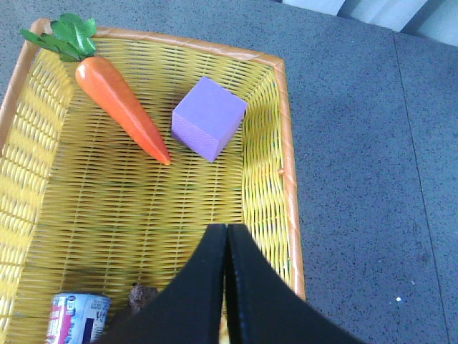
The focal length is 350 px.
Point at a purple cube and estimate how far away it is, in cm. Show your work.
Position in the image: (207, 117)
Endpoints: (188, 146), (225, 89)
Span in the image = √((225 - 188)² + (146 - 89)²) = 68 px
Physical span ≈ 7.7 cm
Depth = focal length × physical span / span in the image = 350 × 7.7 / 68 = 39.6 cm
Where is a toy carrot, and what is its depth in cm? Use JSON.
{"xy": [99, 78], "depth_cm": 36.5}
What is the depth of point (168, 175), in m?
0.40
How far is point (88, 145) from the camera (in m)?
0.39
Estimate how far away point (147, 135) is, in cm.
38.5
